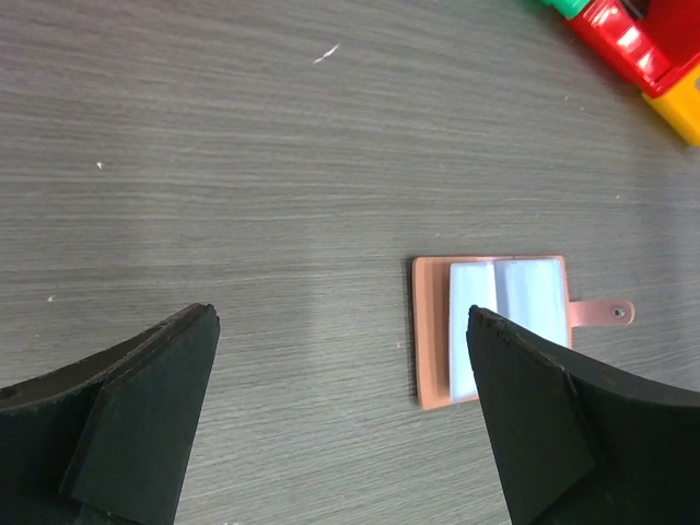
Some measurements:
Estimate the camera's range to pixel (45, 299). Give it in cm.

approx. 21.0 centimetres

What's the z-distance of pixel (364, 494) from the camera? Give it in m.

approx. 0.275 metres

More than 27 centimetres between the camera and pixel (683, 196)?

yes

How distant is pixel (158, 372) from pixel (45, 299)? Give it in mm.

approx. 151 millimetres

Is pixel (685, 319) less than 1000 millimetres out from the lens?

yes

